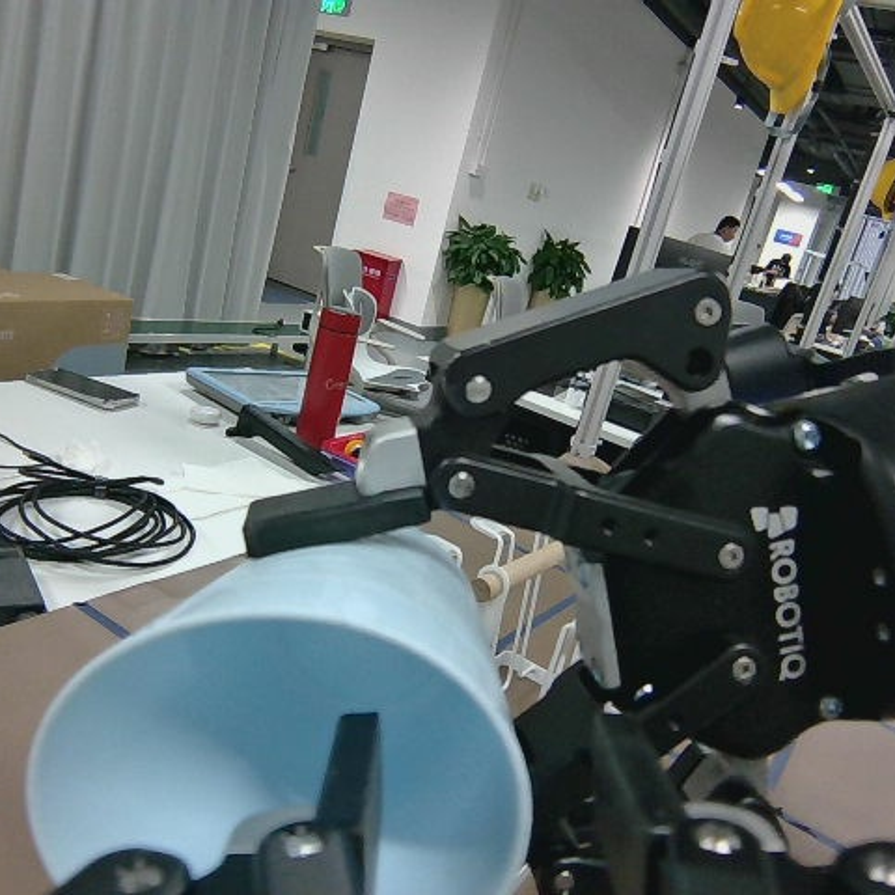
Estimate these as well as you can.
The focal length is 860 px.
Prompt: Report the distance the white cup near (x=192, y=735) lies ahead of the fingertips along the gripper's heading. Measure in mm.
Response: Approx. 7 mm

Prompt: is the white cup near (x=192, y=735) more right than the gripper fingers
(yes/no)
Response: No

